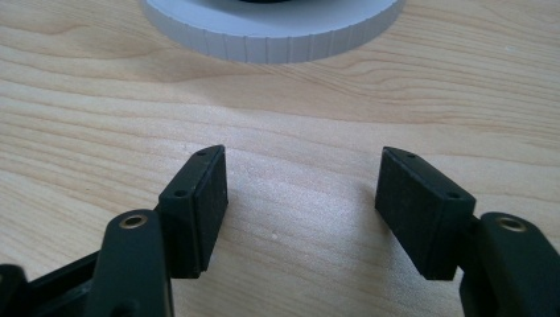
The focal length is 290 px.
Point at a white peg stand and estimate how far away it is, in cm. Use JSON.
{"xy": [295, 31], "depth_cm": 13.3}
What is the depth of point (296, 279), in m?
0.094
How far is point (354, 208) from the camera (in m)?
0.106
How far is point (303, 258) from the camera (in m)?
0.097
